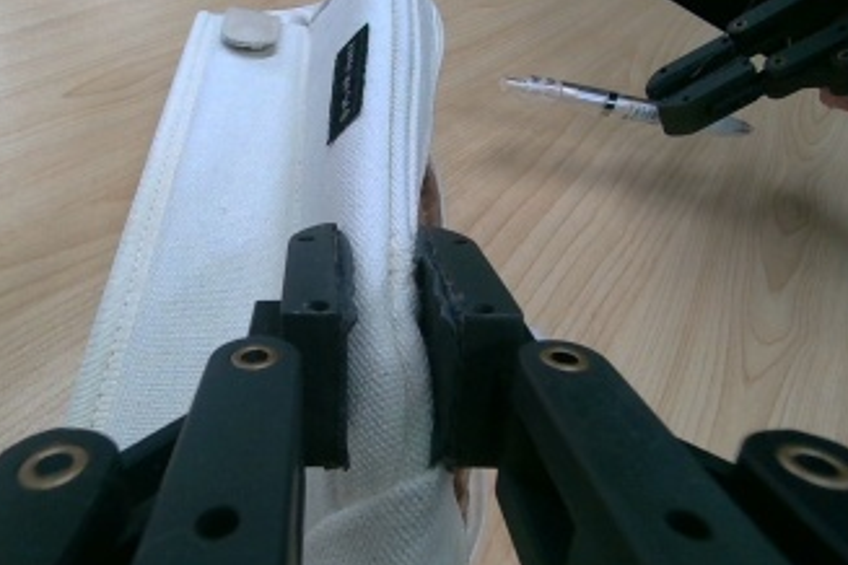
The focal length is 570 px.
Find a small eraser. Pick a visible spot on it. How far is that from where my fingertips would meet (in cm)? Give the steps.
Where the fingertips would meet: at (392, 292), depth ≈ 11.2 cm
Small eraser: at (252, 27), depth ≈ 25.9 cm
Forward = object depth - fingertip depth = 25.9 - 11.2 = 14.7 cm
Right of the fingertips ≈ -5.1 cm
Down from the fingertips ≈ -12.0 cm
Distance = √(forward² + right² + down²) = √(14.7² + (-5.1)² + (-12.0)²) = 19.6 cm
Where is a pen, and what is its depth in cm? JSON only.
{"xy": [623, 107], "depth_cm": 27.2}
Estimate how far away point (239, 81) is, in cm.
24.5
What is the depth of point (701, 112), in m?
0.264
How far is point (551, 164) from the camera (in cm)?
29.1
